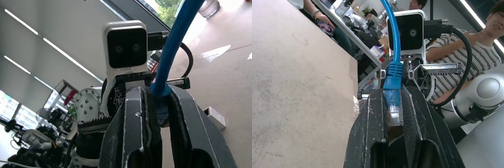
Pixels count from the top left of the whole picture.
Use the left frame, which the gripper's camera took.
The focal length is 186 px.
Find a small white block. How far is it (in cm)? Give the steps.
Position in the image: (215, 118)
Endpoints: (207, 107), (225, 127)
Size in the image = √((225 - 207)² + (127 - 107)²) = 27 px
Physical size ≈ 4.1 cm
Depth = focal length × physical size / size in the image = 186 × 4.1 / 27 = 28.2 cm
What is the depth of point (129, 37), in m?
0.191
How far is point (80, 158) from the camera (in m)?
0.261
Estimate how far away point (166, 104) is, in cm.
9.1
